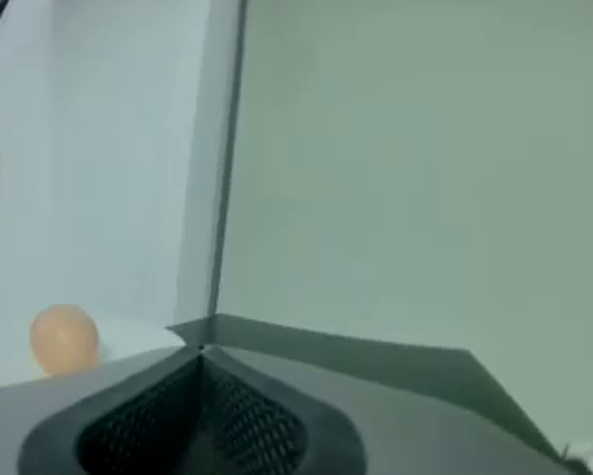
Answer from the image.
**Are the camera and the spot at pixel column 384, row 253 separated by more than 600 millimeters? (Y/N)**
Y.

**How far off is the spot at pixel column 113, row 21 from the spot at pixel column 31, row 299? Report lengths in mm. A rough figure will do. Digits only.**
1189

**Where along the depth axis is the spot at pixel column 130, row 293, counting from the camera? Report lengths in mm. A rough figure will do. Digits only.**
676

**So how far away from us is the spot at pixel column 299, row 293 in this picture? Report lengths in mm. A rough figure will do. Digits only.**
775

